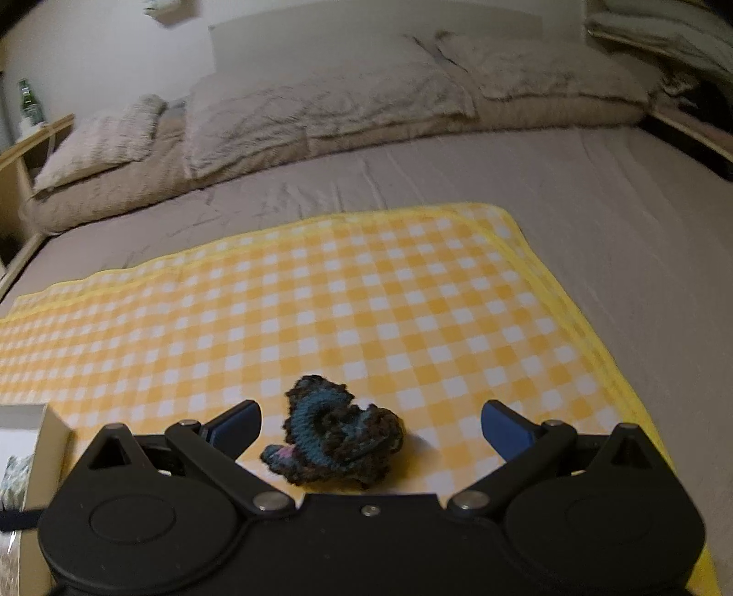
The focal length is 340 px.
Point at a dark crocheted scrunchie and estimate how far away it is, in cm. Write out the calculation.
Position in the image: (337, 438)
Opposite edges: (284, 420), (390, 464)
Size in the image = √((390 − 284)² + (464 − 420)²) = 115 px
Real size ≈ 7.5 cm
Depth = focal length × real size / size in the image = 340 × 7.5 / 115 = 22.2 cm
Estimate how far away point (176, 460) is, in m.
0.07
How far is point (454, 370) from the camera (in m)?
0.29
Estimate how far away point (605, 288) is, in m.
0.35
